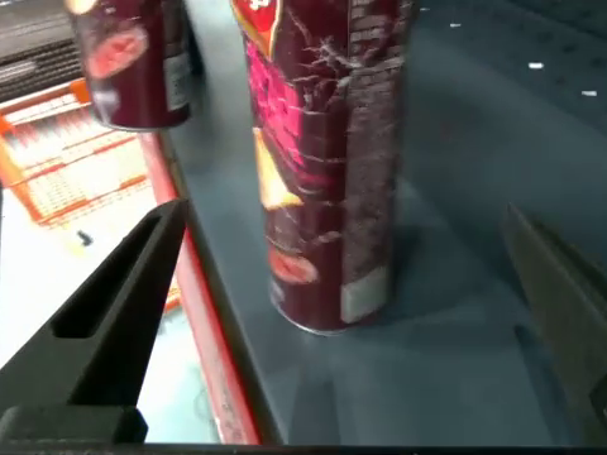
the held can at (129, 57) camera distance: 9.8 inches
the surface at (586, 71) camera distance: 11.4 inches
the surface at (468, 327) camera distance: 9.0 inches
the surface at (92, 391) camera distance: 2.9 inches
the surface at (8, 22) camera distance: 36.2 inches
